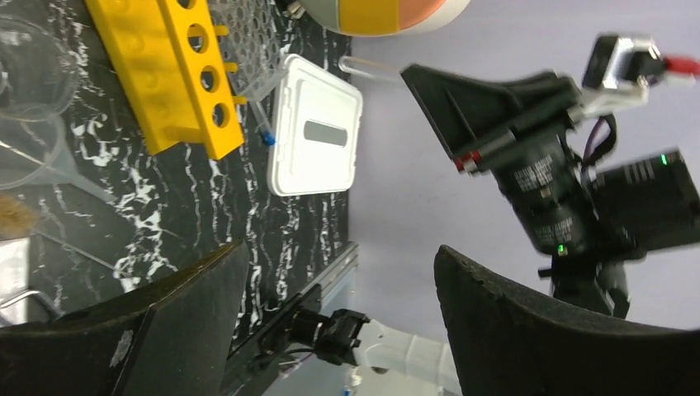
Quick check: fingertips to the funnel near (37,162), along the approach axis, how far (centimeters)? The funnel near (37,162) is 11.4 cm ahead.
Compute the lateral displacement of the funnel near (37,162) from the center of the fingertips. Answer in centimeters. Around 23.3 cm to the left.
